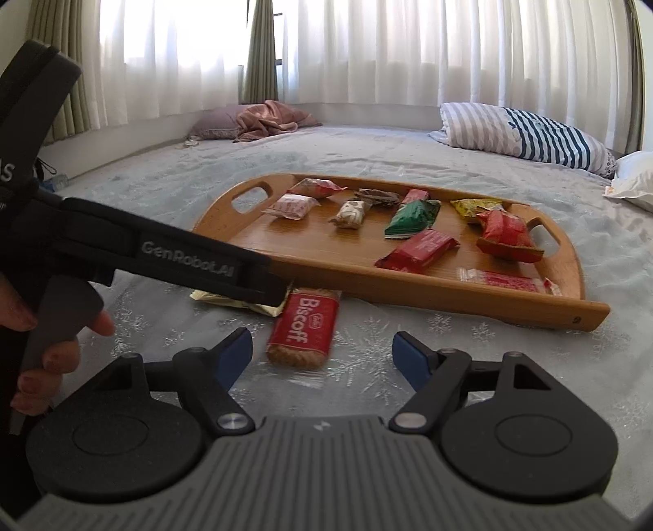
1. How far into the scene is pixel 394,230, counting from the camera?
Around 288 mm
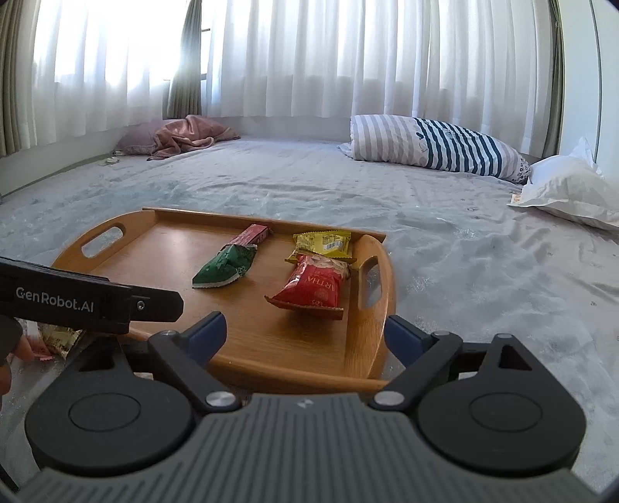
2. How far into the scene is pixel 441,88, counting from the camera?
Around 1338 mm
